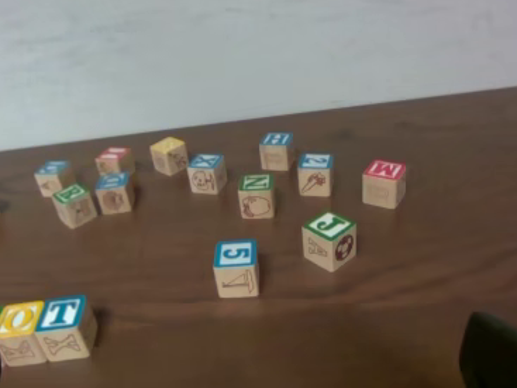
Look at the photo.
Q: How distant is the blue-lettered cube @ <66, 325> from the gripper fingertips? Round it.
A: 0.23 meters
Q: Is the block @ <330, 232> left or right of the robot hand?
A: right
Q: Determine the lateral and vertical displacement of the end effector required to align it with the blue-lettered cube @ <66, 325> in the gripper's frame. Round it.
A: left: 0.10 meters; down: 0.13 meters
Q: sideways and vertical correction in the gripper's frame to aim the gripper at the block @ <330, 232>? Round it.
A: right: 0.08 meters; down: 0.10 meters
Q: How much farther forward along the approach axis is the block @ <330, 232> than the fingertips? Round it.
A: 0.23 meters
